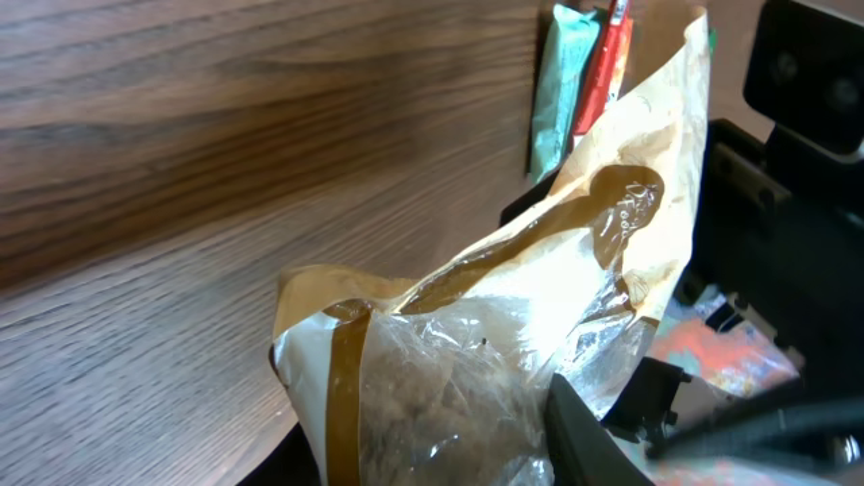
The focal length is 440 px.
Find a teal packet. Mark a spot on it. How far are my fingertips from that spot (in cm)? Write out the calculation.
Where the fingertips would meet: pixel (429, 399), depth ≈ 9.5 cm
Teal packet: pixel (574, 31), depth ≈ 29.1 cm
Forward = object depth − fingertip depth = 29.1 − 9.5 = 19.6 cm
Right of the fingertips ≈ 9.5 cm
Down from the fingertips ≈ -17.6 cm
Distance = √(forward² + right² + down²) = √(19.6² + 9.5² + (-17.6)²) = 28.0 cm
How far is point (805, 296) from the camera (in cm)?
14.8
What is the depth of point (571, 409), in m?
0.075
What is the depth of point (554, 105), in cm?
31.6
